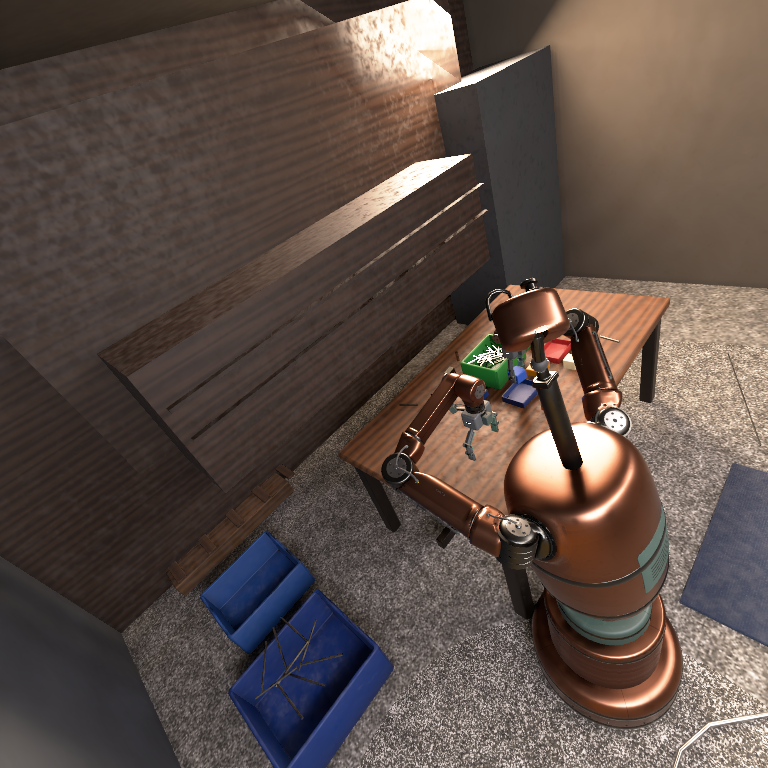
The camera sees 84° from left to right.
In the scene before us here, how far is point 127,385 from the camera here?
1.732 meters

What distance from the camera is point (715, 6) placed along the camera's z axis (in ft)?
8.027

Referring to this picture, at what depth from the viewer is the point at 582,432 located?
120.3 cm

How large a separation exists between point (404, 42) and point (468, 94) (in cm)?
48.6

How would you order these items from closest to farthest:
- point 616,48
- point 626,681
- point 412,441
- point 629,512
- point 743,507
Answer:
point 629,512 → point 412,441 → point 626,681 → point 743,507 → point 616,48

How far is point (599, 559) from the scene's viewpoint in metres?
1.040

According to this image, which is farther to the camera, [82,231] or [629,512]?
[82,231]

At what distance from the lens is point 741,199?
114.27 inches

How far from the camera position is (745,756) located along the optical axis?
4.627 feet

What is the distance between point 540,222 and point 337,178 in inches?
75.82

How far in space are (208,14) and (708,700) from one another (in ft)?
11.843

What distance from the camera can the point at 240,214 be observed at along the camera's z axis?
6.934ft

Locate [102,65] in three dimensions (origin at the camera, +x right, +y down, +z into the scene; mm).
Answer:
(-1244, -1407, 1874)

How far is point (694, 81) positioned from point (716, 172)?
0.599 m

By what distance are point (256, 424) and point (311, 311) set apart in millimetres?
563

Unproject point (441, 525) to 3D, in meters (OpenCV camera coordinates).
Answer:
(0.330, 0.811, 2.432)

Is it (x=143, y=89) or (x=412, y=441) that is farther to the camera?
(x=143, y=89)

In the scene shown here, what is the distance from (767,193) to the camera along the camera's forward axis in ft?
9.174

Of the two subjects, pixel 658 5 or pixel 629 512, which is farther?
pixel 658 5

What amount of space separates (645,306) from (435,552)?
68.58 inches

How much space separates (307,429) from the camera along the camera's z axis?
317.4 centimetres

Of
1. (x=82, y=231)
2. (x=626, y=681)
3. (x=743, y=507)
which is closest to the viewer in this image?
(x=626, y=681)

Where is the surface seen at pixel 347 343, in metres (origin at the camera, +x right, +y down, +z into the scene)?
(-0.187, -0.207, 2.170)
